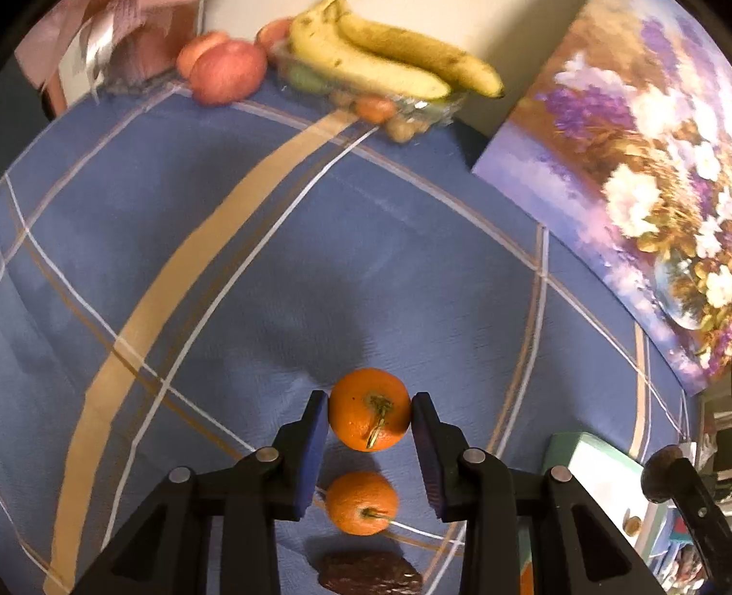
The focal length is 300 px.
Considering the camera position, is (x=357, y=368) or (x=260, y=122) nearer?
(x=357, y=368)

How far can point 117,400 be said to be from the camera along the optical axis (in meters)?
0.118

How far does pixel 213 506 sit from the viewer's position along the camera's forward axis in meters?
0.058

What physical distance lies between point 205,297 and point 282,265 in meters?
0.050

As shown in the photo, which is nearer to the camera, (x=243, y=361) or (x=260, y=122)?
(x=243, y=361)

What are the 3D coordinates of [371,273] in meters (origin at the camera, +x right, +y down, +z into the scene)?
(0.004, -0.015, 0.188)

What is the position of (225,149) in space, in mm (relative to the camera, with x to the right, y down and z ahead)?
(-114, -123, 202)

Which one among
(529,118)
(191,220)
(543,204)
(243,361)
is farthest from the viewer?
(543,204)

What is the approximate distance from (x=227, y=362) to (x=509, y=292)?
204 millimetres

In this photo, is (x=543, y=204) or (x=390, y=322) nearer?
(x=390, y=322)

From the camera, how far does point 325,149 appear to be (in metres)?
0.224

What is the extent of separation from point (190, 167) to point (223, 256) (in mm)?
94

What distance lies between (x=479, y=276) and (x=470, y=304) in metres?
0.027

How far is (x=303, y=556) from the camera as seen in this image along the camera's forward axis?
0.371ft

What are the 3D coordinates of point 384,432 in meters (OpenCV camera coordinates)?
(0.007, 0.052, 0.106)

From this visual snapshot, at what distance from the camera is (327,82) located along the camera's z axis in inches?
8.99

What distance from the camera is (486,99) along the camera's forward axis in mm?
273

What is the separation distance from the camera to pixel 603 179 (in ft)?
0.663

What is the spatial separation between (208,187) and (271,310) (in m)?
0.110

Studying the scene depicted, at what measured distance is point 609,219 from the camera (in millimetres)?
223

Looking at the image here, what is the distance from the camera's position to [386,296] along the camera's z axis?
18.4 centimetres

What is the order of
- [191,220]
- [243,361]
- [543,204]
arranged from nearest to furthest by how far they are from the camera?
1. [243,361]
2. [191,220]
3. [543,204]

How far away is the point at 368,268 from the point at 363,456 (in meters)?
0.113
